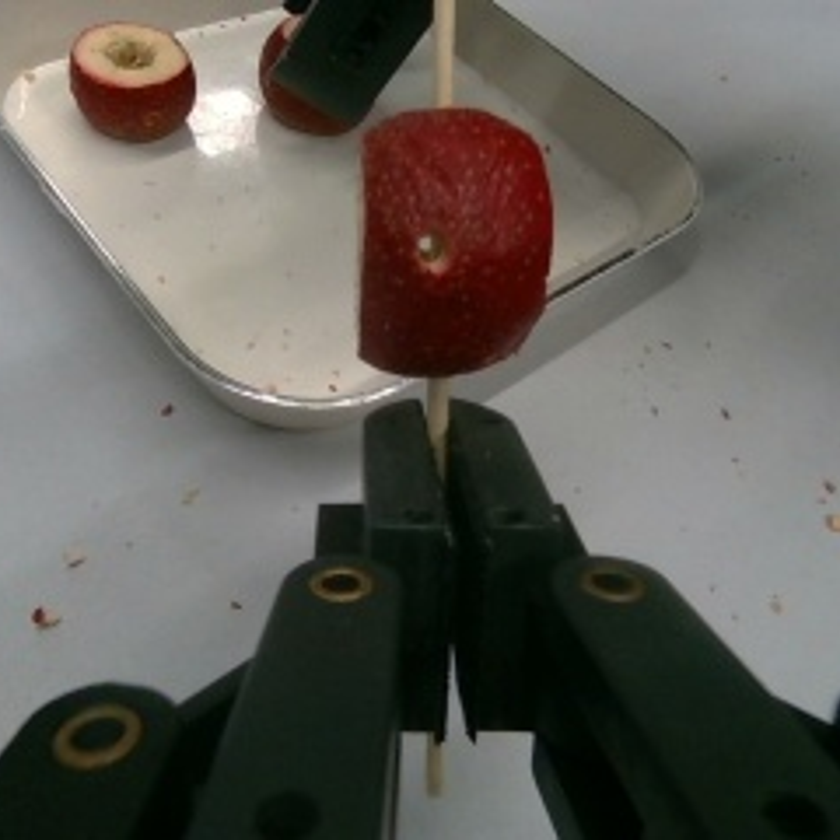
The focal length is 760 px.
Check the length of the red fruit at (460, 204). Probably 1.1 inches.
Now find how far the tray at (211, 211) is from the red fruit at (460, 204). Around 4.5 inches, point to point.
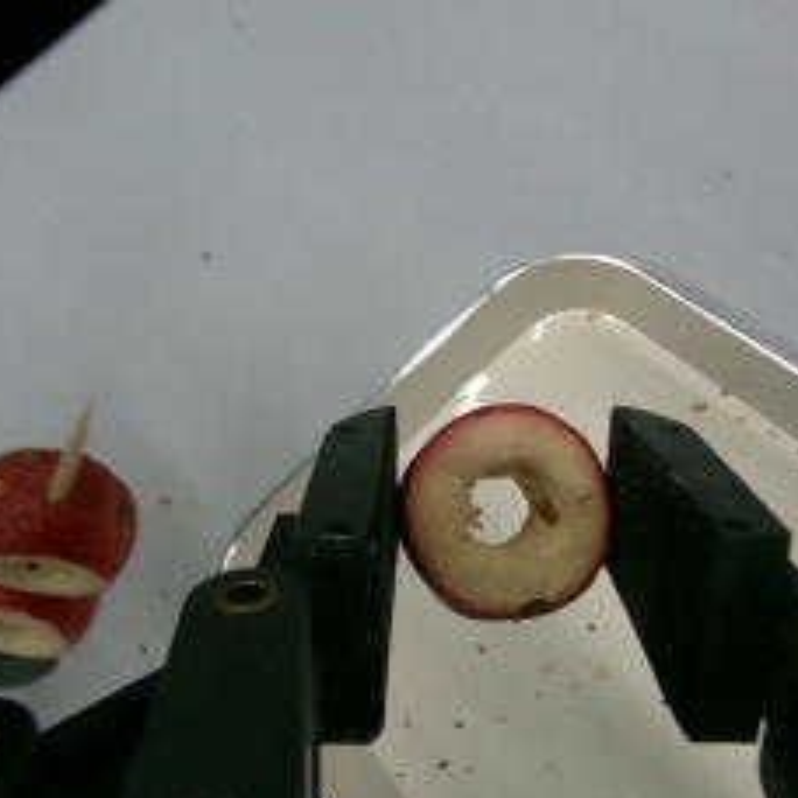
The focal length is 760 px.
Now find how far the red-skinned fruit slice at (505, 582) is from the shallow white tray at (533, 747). Around 4.4 inches, point to point.
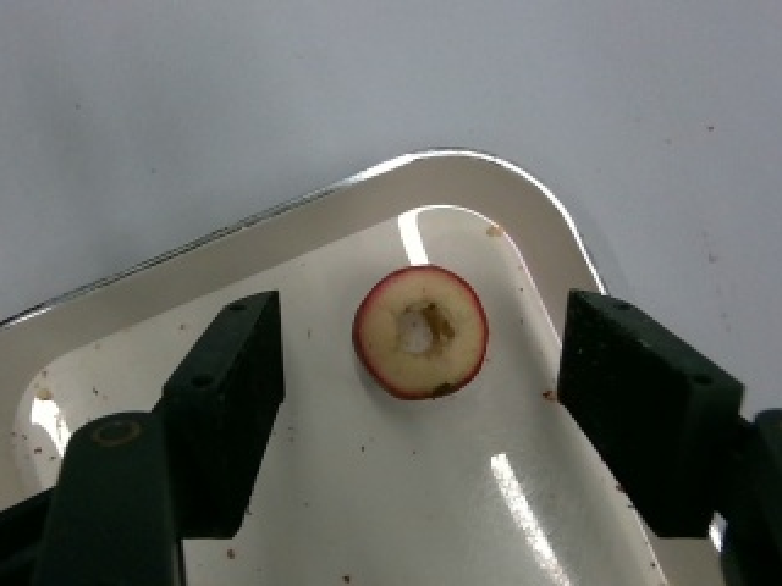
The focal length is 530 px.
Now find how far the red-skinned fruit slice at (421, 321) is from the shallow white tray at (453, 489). Around 1.7 inches, point to point.
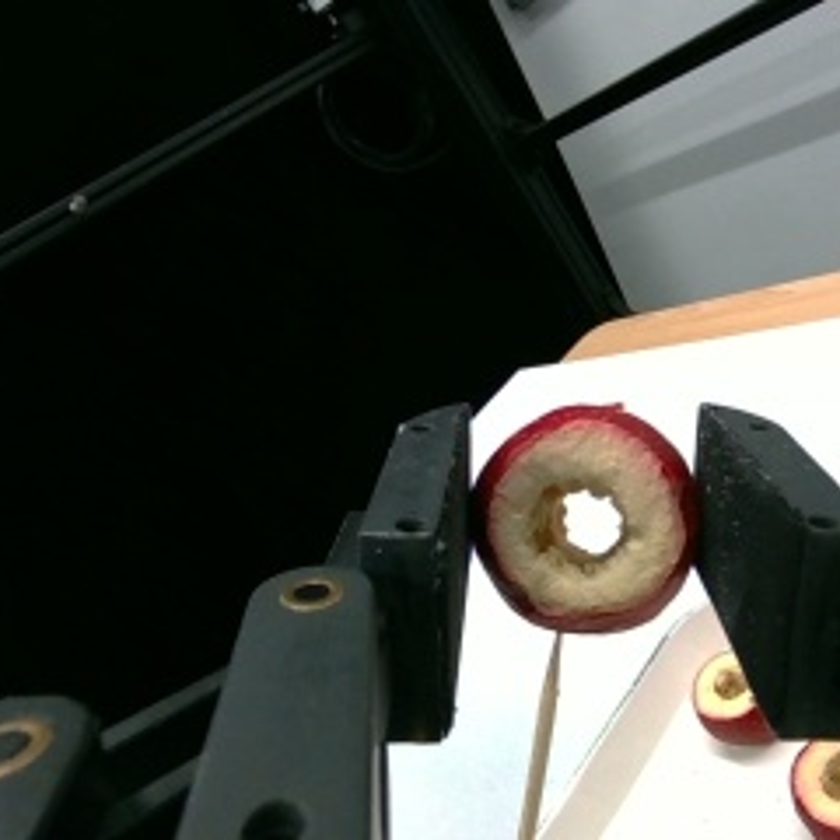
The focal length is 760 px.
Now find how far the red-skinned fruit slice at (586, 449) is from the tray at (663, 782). Around 7.9 inches, point to point.
